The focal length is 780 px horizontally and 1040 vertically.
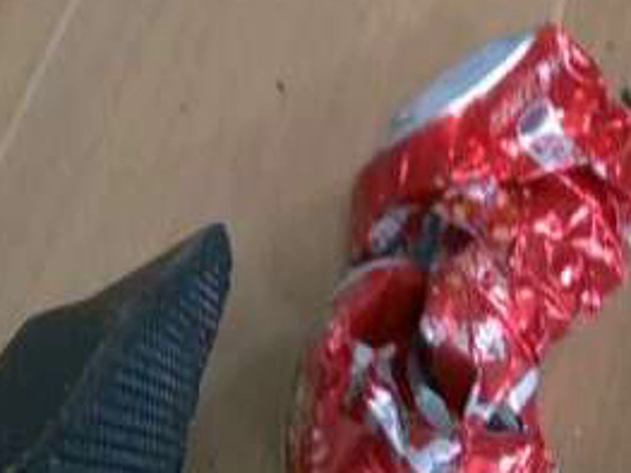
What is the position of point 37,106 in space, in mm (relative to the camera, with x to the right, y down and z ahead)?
(-78, -28, 246)

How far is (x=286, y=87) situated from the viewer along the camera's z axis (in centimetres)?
23.9

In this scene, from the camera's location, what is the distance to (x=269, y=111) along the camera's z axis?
9.32 inches

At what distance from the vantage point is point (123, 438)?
9.8 centimetres

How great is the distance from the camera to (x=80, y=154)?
9.40 inches

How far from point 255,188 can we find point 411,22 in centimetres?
6.2

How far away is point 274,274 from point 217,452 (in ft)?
0.125

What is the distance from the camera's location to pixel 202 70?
244mm

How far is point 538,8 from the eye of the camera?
0.783 ft

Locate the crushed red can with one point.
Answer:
(466, 308)

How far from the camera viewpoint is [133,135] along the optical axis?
239 mm

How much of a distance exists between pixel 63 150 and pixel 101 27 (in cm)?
3.3

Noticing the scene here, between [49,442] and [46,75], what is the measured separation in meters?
0.179

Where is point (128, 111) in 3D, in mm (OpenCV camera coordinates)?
(-52, -27, 242)

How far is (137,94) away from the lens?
0.801ft
